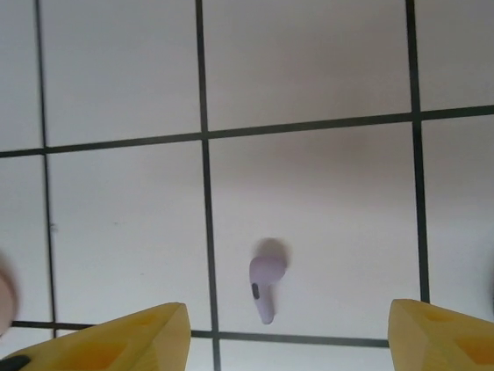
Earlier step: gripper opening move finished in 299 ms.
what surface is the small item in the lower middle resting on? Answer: a white tile
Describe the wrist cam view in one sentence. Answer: A small pale purple-looking earbud lies on white tiles with dark grout lines, with yellow gripper fingers at the bottom and round objects partly visible at the left and right edges.
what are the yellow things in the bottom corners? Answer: gripper fingers
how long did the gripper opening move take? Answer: It took 299 ms.
